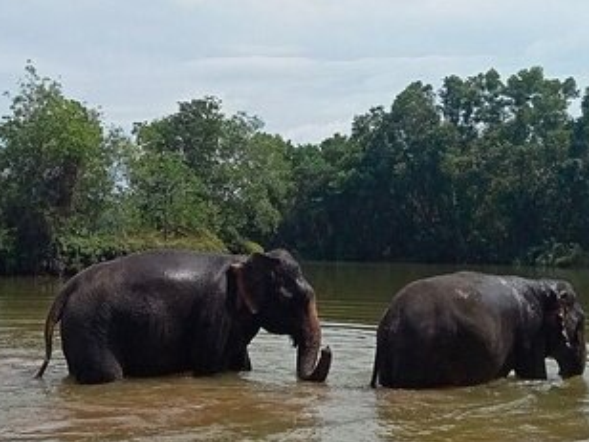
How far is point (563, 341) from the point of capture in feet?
48.3

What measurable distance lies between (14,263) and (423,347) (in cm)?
4508

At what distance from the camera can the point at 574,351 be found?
582 inches

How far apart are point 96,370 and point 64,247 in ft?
138

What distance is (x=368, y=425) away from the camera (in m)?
10.9

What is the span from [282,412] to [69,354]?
3.16 metres

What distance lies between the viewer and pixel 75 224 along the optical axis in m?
56.0

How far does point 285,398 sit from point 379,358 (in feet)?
5.08

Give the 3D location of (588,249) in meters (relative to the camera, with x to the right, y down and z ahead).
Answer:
(19.91, 1.95, 79.88)

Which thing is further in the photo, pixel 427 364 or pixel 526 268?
pixel 526 268

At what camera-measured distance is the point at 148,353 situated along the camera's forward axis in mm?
13970

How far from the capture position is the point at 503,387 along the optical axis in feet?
45.5

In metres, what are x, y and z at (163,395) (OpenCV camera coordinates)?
(-1.45, 1.92, 12.66)

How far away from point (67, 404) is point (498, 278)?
5.83m

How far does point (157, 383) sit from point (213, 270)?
1.75 m

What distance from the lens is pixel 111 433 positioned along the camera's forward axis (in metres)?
10.3

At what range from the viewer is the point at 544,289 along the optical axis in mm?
15066

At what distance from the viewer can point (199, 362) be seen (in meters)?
14.3

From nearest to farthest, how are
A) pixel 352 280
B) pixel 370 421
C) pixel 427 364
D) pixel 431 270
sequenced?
pixel 370 421
pixel 427 364
pixel 352 280
pixel 431 270

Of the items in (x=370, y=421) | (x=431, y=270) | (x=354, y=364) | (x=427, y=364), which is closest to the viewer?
(x=370, y=421)

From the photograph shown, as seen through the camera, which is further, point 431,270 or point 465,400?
point 431,270

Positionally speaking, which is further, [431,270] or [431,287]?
[431,270]

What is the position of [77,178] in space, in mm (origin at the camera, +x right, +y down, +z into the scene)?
(-10662, -2064, 56027)
